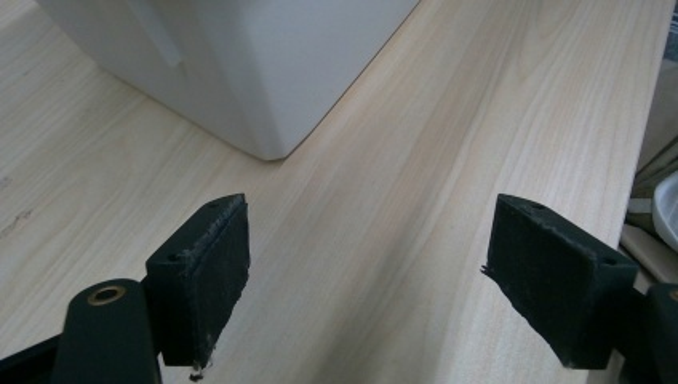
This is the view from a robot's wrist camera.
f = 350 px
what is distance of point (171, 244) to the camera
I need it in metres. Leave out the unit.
0.072
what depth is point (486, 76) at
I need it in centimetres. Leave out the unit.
20.8
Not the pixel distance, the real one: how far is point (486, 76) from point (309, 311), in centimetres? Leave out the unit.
16.9
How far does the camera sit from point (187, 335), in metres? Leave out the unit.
0.067
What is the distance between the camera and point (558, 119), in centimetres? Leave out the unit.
19.4
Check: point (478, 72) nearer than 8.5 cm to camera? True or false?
false
